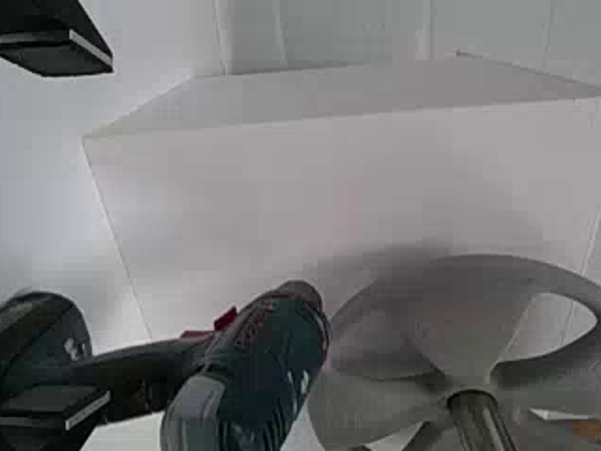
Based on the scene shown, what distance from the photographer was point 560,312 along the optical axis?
14.25 inches

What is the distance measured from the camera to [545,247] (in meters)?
0.335

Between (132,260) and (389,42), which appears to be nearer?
(132,260)

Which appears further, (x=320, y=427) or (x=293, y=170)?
(x=320, y=427)

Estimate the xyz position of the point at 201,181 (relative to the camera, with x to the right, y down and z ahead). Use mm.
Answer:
(-77, -35, 321)

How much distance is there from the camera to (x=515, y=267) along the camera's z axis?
0.281 m

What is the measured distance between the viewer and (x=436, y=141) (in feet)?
0.982

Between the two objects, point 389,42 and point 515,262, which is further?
point 389,42

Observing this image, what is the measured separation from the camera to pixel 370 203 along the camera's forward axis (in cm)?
32.4

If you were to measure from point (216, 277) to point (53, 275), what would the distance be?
12.8 centimetres

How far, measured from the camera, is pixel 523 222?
0.325m

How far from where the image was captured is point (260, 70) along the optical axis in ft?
2.671

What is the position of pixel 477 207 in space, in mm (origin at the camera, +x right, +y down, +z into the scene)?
(143, -14, 322)

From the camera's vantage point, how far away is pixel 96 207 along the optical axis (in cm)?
32.6

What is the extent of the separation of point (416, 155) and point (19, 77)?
27.0 centimetres

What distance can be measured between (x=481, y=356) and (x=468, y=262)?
0.240ft

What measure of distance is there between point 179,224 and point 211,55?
45.9 cm

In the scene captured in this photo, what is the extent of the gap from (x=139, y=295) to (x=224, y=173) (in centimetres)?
14.8

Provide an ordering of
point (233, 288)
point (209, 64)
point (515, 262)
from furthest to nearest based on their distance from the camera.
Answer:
1. point (209, 64)
2. point (233, 288)
3. point (515, 262)

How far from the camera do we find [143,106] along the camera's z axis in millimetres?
415

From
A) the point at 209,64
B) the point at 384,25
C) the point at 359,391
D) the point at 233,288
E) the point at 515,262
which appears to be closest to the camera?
the point at 515,262

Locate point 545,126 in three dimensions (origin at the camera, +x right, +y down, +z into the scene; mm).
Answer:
(179, -72, 291)

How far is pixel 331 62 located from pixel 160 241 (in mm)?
598
